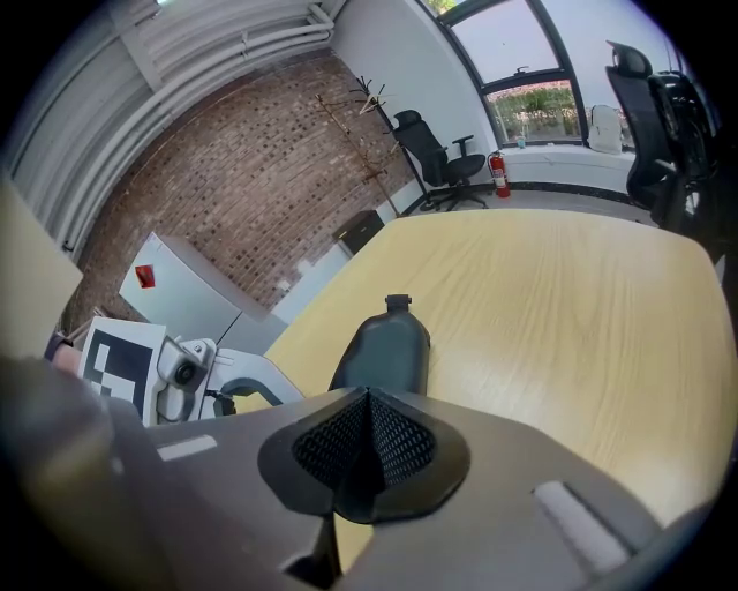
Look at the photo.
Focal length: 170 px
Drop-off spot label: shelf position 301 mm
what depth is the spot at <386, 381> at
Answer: 12.0cm
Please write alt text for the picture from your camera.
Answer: A wide-angle gripper view of a wooden table in an office with a brick wall, black chairs and windows.
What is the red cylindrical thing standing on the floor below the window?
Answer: It is a fire extinguisher.
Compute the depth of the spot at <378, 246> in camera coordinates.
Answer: 37.7cm
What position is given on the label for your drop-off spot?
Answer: 301 mm
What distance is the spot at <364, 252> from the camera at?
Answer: 39.4cm
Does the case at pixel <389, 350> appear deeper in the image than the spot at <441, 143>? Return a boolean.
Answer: False
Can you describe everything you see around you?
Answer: I'm looking over a light wood table with a dark, rounded object on it just ahead of my gripper. To the left there is another device with a black-and-white square marker, near a pale cabinet. Behind the table are a brick wall, a coat stand, black office chairs and large windows.
